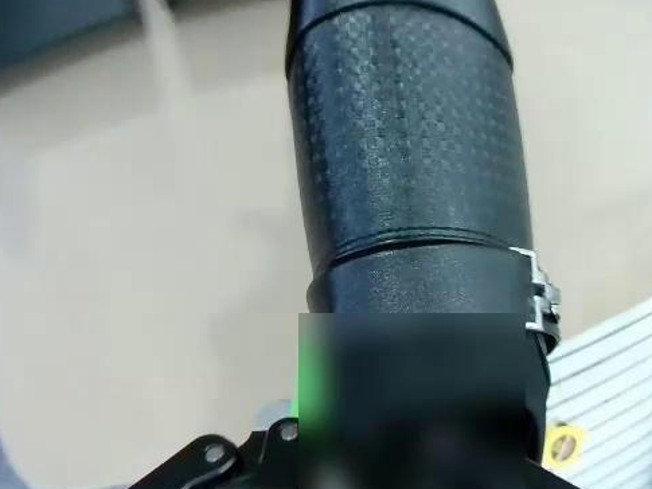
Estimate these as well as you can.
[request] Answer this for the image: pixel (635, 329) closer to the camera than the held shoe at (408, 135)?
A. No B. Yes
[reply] A
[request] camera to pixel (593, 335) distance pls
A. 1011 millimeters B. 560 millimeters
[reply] B
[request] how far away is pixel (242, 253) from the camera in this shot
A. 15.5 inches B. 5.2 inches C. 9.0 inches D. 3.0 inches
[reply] A
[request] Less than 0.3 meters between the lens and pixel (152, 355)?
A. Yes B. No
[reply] B
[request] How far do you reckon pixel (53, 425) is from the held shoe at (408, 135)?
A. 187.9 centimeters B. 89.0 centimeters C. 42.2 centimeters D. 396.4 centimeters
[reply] C
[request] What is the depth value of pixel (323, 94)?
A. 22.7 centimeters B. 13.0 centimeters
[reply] B
